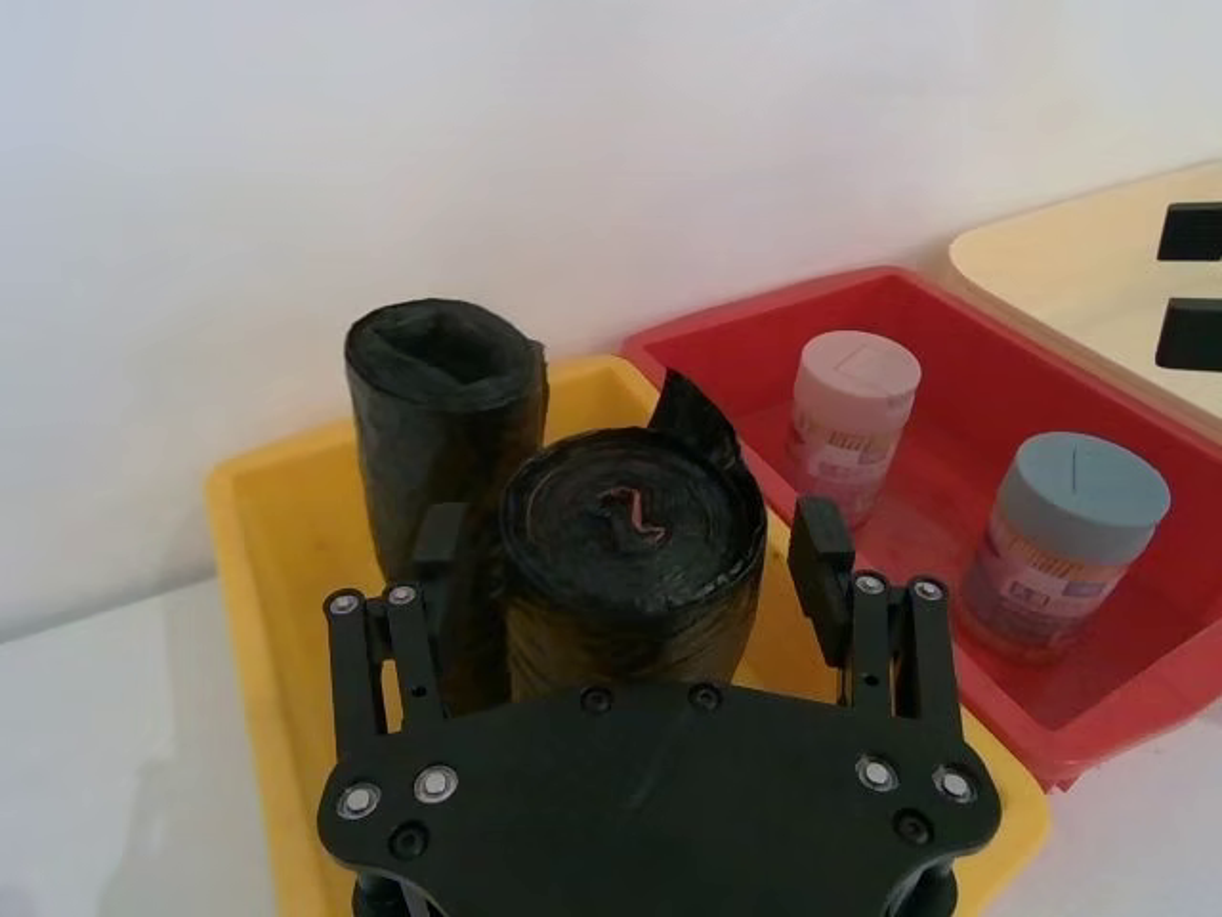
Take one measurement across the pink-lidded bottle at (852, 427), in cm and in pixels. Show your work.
Physical size ~ 4.6 cm
Edge pixels: (792, 407), (897, 442)
Size in pixels = sqrt((897 - 792)**2 + (442 - 407)**2) = 111 px
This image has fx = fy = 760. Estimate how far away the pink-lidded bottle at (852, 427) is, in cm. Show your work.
Distance from the camera = focal length * physical size / size in pixels = 760 * 4.6 / 111 = 31.5 cm
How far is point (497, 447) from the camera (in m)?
0.17
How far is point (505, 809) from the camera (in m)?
0.10
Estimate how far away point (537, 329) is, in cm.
35.1
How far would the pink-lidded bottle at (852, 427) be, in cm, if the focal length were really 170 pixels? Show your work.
Distance from the camera = focal length * physical size / size in pixels = 170 * 4.6 / 111 = 7.0 cm
